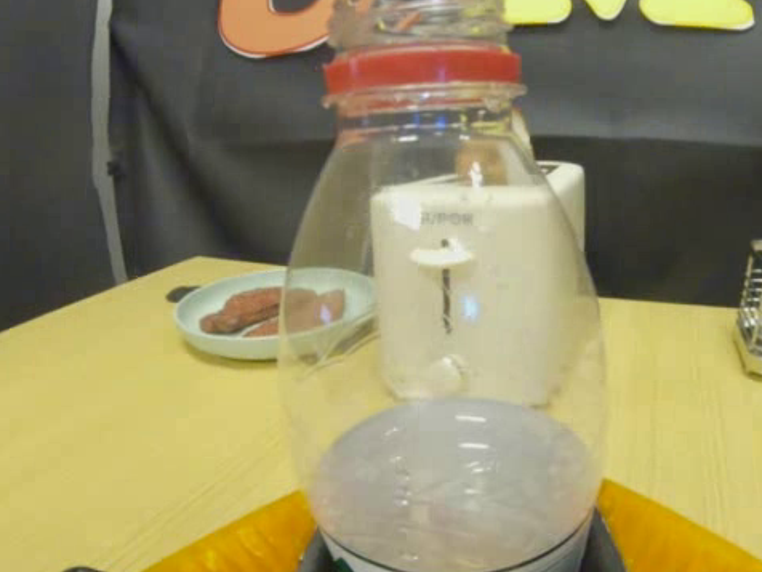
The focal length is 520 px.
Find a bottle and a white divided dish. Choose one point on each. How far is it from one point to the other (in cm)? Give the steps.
Bottle: pixel (441, 382), depth: about 8.5 cm
White divided dish: pixel (312, 277), depth: about 9.1 cm
Gap across the image: about 3.0 cm
Depth gap = 9.1 - 8.5 = 0.6 cm
Distance = sqrt(gap across the image^2 + depth gap^2) = sqrt(3.0^2 + 0.6^2) = 3.1 cm
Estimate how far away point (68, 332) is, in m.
0.486
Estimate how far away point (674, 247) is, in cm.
57.3
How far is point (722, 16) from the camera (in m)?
0.486
